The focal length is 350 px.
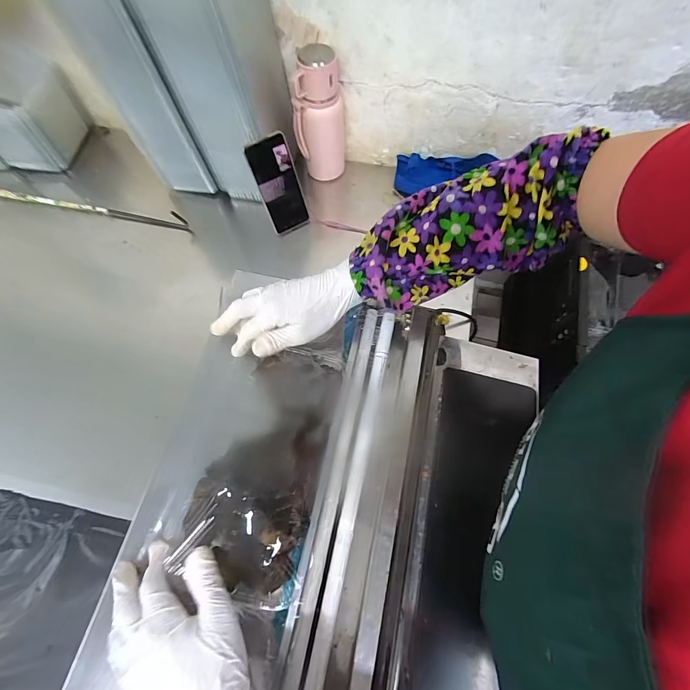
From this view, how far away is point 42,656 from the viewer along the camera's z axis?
443 millimetres

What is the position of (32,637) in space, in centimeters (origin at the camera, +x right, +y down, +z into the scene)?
(-40.6, 37.9, 45.4)

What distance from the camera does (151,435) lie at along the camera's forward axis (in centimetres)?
55.3

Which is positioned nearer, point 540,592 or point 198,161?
point 540,592

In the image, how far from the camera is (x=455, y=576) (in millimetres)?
396

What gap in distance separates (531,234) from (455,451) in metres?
0.268

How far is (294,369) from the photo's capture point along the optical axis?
1.222ft

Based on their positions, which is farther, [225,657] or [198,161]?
[198,161]

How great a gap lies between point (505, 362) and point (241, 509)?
15.05 inches

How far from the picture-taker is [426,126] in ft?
2.105

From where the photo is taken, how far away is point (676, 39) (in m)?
0.467

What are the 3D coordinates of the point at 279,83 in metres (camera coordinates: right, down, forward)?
(-0.119, -0.477, 0.637)

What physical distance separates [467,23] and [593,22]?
16.4 cm

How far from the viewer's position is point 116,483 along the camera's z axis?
52.3 centimetres

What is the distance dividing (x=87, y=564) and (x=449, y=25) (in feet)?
2.981

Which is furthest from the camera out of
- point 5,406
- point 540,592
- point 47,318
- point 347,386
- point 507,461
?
point 47,318

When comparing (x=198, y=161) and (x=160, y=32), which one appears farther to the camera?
(x=198, y=161)

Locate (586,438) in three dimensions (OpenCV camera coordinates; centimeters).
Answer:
(15.3, 5.9, 22.1)

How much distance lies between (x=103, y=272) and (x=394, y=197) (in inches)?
23.30

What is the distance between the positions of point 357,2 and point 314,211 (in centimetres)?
30.6

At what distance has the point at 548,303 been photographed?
0.685 m

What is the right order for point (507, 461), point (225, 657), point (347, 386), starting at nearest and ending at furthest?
point (225, 657)
point (347, 386)
point (507, 461)

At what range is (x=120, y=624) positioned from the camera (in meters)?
0.280
